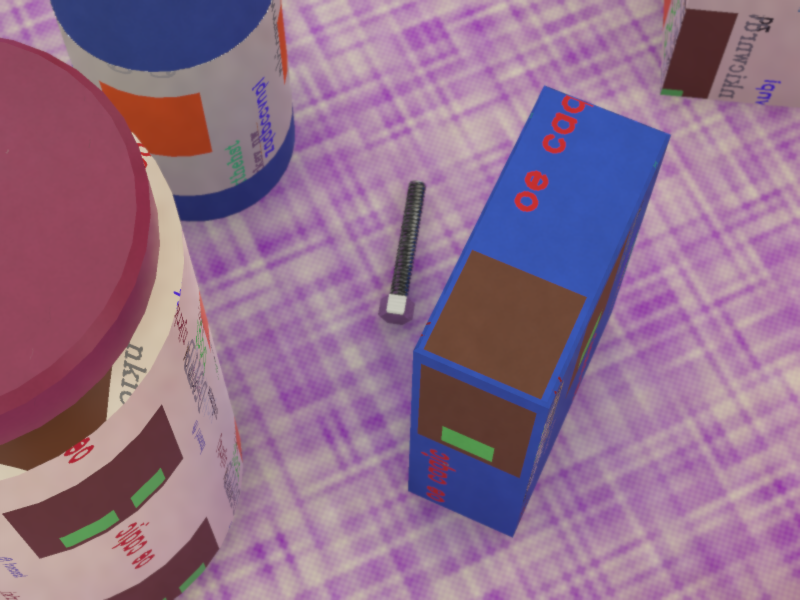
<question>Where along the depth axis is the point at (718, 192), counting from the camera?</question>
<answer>40.9cm</answer>
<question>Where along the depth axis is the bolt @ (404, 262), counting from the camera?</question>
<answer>39.3cm</answer>
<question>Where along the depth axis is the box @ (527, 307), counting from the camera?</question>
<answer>29.3cm</answer>
